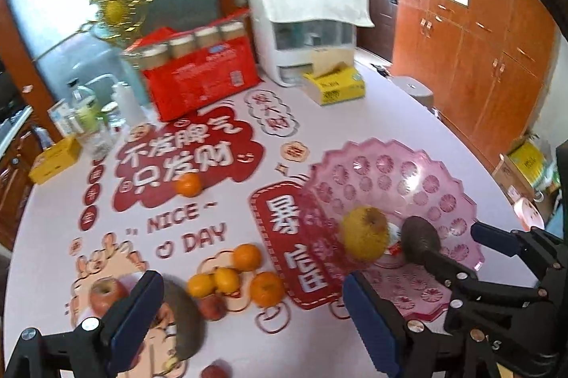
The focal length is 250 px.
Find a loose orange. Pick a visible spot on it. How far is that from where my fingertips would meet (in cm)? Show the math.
Where the fingertips would meet: at (249, 272), depth ≈ 13.1 cm
Loose orange: at (267, 289), depth ≈ 27.8 cm
Ahead = object depth - fingertip depth = 27.8 - 13.1 = 14.7 cm
Right of the fingertips ≈ 2.0 cm
Down from the fingertips ≈ 6.0 cm
Distance = √(ahead² + right² + down²) = √(14.7² + 2.0² + 6.0²) = 16.0 cm
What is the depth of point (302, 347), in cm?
26.2
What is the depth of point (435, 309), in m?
0.20
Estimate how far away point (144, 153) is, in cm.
52.4
